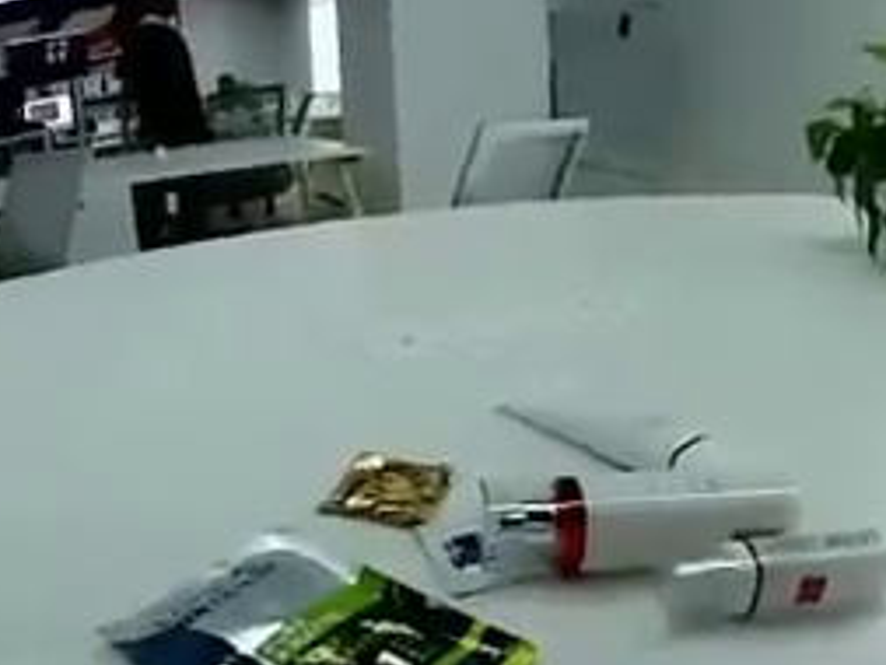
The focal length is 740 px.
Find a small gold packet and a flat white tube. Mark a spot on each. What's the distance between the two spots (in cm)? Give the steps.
Small gold packet: at (390, 488), depth ≈ 42.9 cm
Flat white tube: at (604, 435), depth ≈ 46.7 cm
Offset in the image plane ≈ 14.3 cm
Depth offset = 46.7 - 42.9 = 3.8 cm
Straight-line distance = sqrt(offset in the image plane^2 + depth offset^2) = sqrt(14.3^2 + 3.8^2) = 14.8 cm
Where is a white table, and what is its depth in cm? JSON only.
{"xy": [299, 358], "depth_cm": 62.2}
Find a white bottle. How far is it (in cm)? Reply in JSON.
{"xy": [775, 579], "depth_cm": 29.4}
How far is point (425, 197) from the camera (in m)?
2.929
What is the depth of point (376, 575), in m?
0.352
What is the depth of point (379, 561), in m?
0.369
